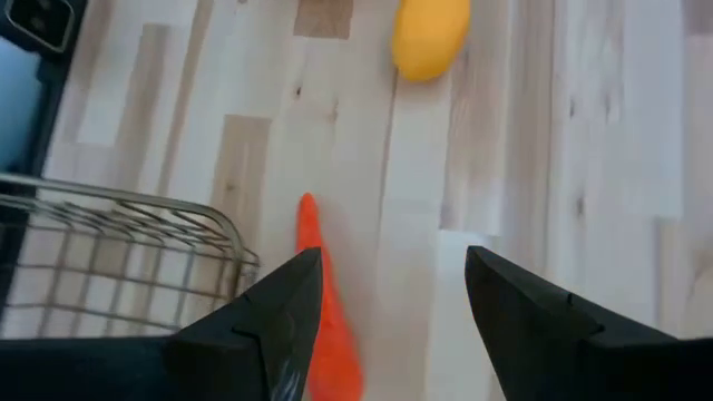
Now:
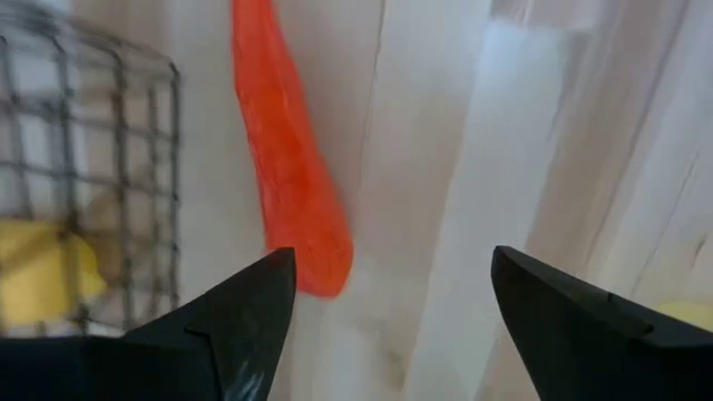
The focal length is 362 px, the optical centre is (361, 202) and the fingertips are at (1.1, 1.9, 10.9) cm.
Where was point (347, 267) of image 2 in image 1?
[360, 391]
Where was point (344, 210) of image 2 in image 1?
[358, 354]
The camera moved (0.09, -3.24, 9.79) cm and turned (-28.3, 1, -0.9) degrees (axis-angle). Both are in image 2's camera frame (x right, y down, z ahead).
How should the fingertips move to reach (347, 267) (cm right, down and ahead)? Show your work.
Same point in image 1: (360, 391)
Lens distortion: small
With the camera's turn undone = (360, 391) rotated by (28.3, -1, 0.9) degrees = (353, 197)
Disparity in y = 197 − 267 = -70 px
Pixels from centre = 197 − 202 = -5 px
Depth = (focal length × move down − pixels from centre × move ahead) / disparity = (362 × (-3.24) − (-5) × 9.79) / (-70) = (-1172.88 − (-48.95)) / (-70) = -1123.93 / (-70) = 16.1 cm
Right of the camera = (x − centre x) × depth / focal length = (347 − 361) × 16.1 / 362 = -0.6 cm
Down from the camera = (y − centre y) × depth / focal length = (267 − 202) × 16.1 / 362 = 2.9 cm
From the fingertips = (right, down, depth) − fingertips = (-0.6, 2.9, 16.1) − (1.1, 1.9, 10.9) = (-1.7, 1.0, 5.2) cm
Between the fingers? no
